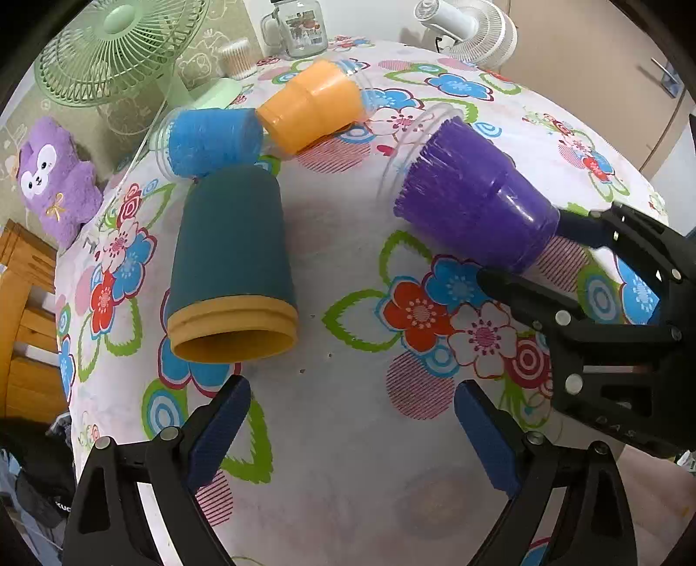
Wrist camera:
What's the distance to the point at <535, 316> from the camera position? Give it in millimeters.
~93 mm
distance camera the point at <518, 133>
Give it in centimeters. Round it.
~19 cm
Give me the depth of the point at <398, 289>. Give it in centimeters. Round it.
~15 cm
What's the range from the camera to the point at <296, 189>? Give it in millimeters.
~188 mm
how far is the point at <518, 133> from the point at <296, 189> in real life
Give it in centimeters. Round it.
~23 cm
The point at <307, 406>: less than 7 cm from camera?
no
